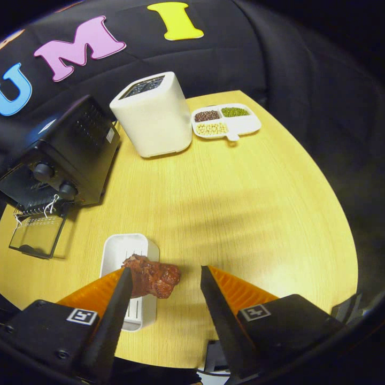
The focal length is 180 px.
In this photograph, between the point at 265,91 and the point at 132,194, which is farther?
the point at 265,91

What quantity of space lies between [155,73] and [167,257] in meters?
0.713

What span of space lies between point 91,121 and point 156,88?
17.8 centimetres

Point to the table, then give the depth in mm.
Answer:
[243, 214], 262 mm

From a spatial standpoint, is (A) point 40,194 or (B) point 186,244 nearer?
(B) point 186,244

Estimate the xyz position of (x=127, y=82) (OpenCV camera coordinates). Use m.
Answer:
(-0.228, -0.510, 0.527)

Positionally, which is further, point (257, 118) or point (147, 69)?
point (147, 69)

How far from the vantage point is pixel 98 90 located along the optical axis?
522 mm

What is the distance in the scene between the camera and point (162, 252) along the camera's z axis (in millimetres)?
250

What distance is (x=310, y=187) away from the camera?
0.259 m

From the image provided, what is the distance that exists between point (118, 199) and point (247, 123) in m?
0.346

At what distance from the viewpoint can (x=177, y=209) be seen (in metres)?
0.292

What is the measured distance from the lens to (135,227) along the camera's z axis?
28.6 centimetres

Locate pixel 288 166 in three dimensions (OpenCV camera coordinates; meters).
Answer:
(0.186, -0.058, 0.295)

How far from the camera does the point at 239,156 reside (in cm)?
33.4

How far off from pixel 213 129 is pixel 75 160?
0.297 meters

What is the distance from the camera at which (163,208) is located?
0.298m

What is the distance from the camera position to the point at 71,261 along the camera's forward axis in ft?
0.861
